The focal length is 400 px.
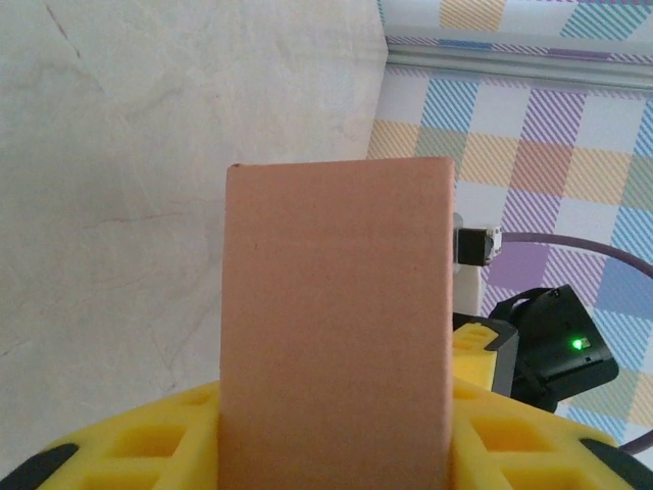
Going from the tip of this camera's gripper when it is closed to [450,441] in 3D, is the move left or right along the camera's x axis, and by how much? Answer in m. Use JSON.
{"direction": "right", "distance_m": 0.020}

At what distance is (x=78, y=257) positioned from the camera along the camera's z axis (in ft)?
0.526

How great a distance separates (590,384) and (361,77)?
0.445 metres

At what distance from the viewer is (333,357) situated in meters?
0.067

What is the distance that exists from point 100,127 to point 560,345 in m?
0.302

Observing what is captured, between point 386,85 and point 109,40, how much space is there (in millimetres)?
684

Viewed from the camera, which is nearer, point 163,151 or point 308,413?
point 308,413

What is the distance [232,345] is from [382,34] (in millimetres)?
650

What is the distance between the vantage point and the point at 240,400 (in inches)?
2.74

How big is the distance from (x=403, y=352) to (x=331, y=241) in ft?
0.071

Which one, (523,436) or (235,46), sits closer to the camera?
(523,436)

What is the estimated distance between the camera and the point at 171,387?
25.0 centimetres

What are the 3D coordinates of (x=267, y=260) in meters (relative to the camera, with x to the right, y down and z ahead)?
(-0.009, 0.002, 0.069)

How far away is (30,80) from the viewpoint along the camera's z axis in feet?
0.419

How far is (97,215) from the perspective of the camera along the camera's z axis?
0.166 meters

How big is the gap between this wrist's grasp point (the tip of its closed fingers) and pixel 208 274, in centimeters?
18.8

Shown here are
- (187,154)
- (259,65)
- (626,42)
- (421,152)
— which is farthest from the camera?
(421,152)

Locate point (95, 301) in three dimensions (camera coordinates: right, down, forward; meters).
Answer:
(-0.099, 0.024, 0.174)

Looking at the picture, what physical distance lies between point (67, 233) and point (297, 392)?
0.429 feet

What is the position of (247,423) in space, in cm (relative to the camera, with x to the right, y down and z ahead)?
(-1.3, 3.1, 6.9)

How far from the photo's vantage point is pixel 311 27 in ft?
1.118

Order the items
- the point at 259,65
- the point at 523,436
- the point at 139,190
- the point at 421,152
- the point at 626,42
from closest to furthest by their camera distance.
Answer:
1. the point at 523,436
2. the point at 139,190
3. the point at 259,65
4. the point at 626,42
5. the point at 421,152

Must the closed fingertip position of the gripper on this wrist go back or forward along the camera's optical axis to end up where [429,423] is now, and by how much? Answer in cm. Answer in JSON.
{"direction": "back", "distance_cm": 2.7}

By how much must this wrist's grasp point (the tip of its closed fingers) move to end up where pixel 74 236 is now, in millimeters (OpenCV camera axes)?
(-98, -39, 64)

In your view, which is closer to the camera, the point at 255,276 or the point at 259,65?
the point at 255,276

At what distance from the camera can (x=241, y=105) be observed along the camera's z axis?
0.258m

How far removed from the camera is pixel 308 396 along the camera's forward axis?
0.068 m
